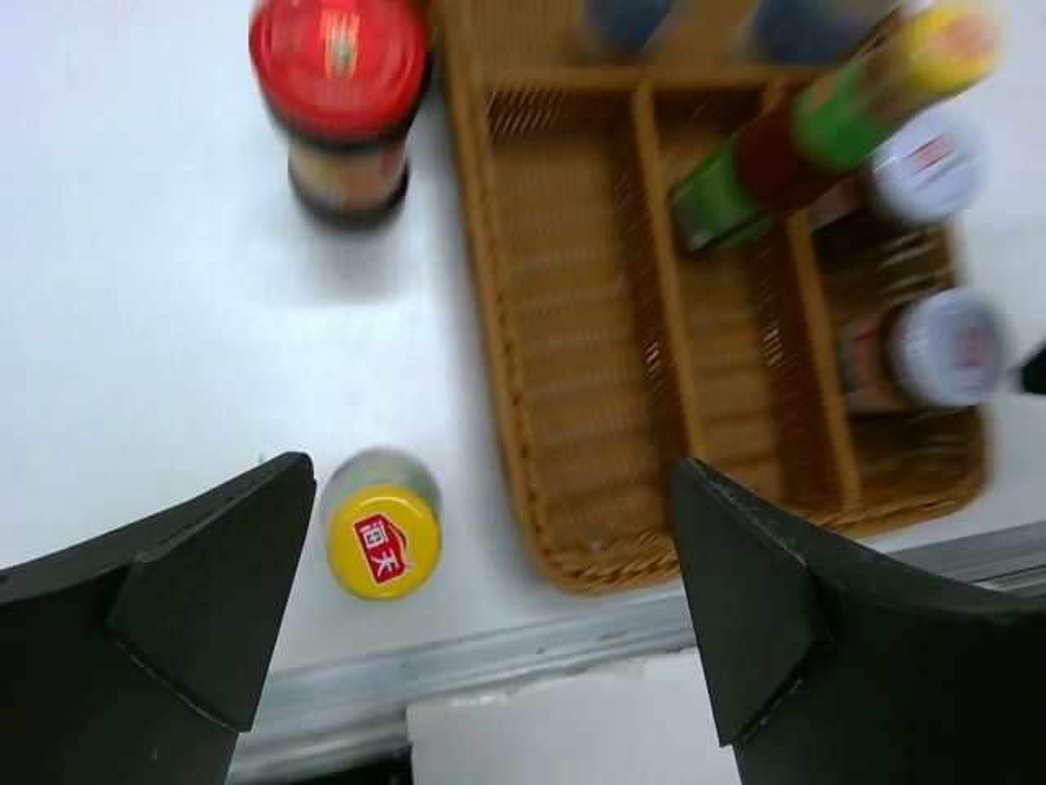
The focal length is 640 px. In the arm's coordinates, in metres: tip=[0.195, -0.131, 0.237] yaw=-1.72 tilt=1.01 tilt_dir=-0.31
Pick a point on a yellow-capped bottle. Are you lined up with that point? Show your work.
Yellow-capped bottle: at (379, 502)
Going straight down, the gripper lands at: (405, 467)
Offset right in the picture ≈ -0.023 m
Offset up in the picture ≈ -0.010 m
Picture right, in the arm's axes = (cos(yaw), sin(yaw)) = (cos(-1.72), sin(-1.72)) = (-0.149, -0.989)
Picture up, in the arm's axes = (-sin(yaw), cos(yaw)) = (0.989, -0.149)
Move = offset right × picture right + offset up × picture up = -0.023 × (-0.149, -0.989) + (-0.010) × (0.989, -0.149) = (-0.006, 0.024) m
Goal = tip + move = (0.195, -0.131) + (-0.006, 0.024) = (0.189, -0.107) m
Length of the move = √((-0.006)² + 0.024²) = 0.025 m
Lined up (within 0.02 m)? 0.025 ≥ 0.02, so no
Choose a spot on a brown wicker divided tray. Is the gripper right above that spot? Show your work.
Brown wicker divided tray: at (638, 355)
Going straight down, the gripper lands at: (405, 467)
Offset right in the picture ≈ 0.140 m
Offset up in the picture ≈ 0.070 m
Picture right, in the arm's axes = (cos(yaw), sin(yaw)) = (cos(-1.72), sin(-1.72)) = (-0.149, -0.989)
Picture up, in the arm's axes = (-sin(yaw), cos(yaw)) = (0.989, -0.149)
Move = offset right × picture right + offset up × picture up = 0.140 × (-0.149, -0.989) + 0.070 × (0.989, -0.149) = (0.048, -0.149) m
Goal = tip + move = (0.195, -0.131) + (0.048, -0.149) = (0.243, -0.280) m
Length of the move = √(0.048² + (-0.149)²) = 0.157 m
Lined up (within 0.02 m)? 0.157 ≥ 0.02, so no
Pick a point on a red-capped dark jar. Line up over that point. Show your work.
Red-capped dark jar: at (339, 64)
Going straight down, the gripper lands at: (405, 467)
Offset right in the picture ≈ -0.040 m
Offset up in the picture ≈ 0.153 m
Picture right, in the arm's axes = (cos(yaw), sin(yaw)) = (cos(-1.72), sin(-1.72)) = (-0.149, -0.989)
Picture up, in the arm's axes = (-sin(yaw), cos(yaw)) = (0.989, -0.149)
Move = offset right × picture right + offset up × picture up = -0.040 × (-0.149, -0.989) + 0.153 × (0.989, -0.149) = (0.157, 0.017) m
Goal = tip + move = (0.195, -0.131) + (0.157, 0.017) = (0.352, -0.114) m
Length of the move = √(0.157² + 0.017²) = 0.158 m
Lined up before the move (within 0.02 m)? 0.158 ≥ 0.02, so no
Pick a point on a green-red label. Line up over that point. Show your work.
Green-red label: at (837, 131)
Going straight down, the gripper lands at: (405, 467)
Offset right in the picture ≈ 0.163 m
Offset up in the picture ≈ 0.141 m
Picture right, in the arm's axes = (cos(yaw), sin(yaw)) = (cos(-1.72), sin(-1.72)) = (-0.149, -0.989)
Picture up, in the arm's axes = (-sin(yaw), cos(yaw)) = (0.989, -0.149)
Move = offset right × picture right + offset up × picture up = 0.163 × (-0.149, -0.989) + 0.141 × (0.989, -0.149) = (0.115, -0.182) m
Goal = tip + move = (0.195, -0.131) + (0.115, -0.182) = (0.310, -0.313) m
Length of the move = √(0.115² + (-0.182)²) = 0.215 m
Lined up before the move (within 0.02 m)? 0.215 ≥ 0.02, so no
